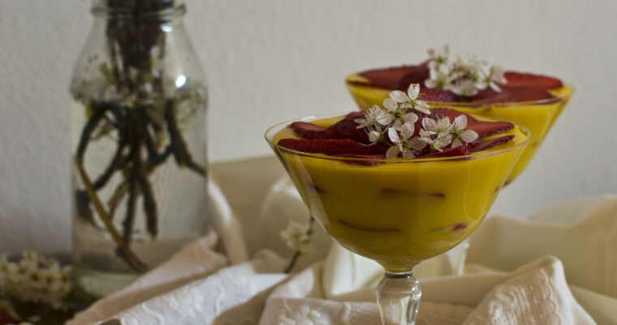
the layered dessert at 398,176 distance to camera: 13.5 inches
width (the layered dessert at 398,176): 3.1 inches
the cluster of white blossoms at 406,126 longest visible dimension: 1.7 inches
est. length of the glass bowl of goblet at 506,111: 3.7 inches
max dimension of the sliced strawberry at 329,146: 1.4 inches
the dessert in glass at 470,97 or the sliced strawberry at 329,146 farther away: The dessert in glass
